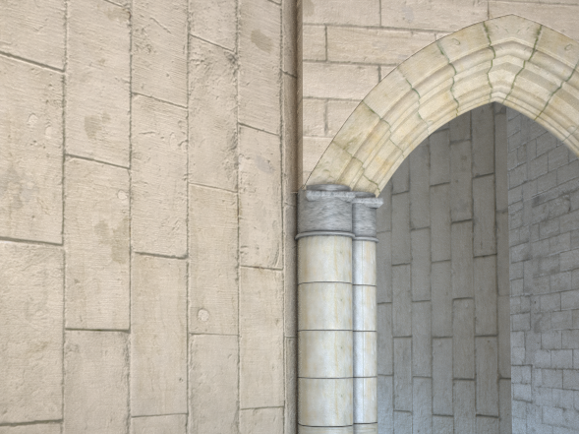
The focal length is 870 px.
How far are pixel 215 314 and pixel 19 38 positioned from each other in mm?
1438

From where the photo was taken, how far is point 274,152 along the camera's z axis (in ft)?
14.4

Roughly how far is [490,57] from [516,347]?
3040 millimetres

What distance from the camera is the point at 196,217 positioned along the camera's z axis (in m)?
3.92

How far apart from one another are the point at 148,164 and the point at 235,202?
0.54 meters

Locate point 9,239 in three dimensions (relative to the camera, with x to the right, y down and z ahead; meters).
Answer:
(-1.02, 0.08, 3.17)

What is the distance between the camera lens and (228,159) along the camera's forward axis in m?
4.13

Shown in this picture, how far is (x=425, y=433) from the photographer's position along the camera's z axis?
25.0ft

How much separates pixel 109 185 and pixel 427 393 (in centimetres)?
484

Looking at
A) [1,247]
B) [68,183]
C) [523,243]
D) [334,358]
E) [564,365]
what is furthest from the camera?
[523,243]

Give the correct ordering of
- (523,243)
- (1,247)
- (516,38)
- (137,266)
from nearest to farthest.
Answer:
(1,247), (137,266), (516,38), (523,243)

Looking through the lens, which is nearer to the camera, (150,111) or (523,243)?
(150,111)

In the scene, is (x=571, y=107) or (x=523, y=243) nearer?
(x=571, y=107)

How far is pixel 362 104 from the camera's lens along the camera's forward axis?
14.5 ft

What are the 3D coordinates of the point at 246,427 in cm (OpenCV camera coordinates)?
(-20, 99, 402)

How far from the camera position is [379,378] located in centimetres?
815

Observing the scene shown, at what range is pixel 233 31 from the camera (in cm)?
425

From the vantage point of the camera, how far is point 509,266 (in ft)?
23.2

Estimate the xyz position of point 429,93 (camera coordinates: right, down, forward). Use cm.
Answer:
(72, -63, 457)

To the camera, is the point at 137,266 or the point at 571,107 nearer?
the point at 137,266

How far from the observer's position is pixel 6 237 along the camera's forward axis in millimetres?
3166

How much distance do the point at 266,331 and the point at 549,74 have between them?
202 centimetres

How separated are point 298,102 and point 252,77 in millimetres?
321
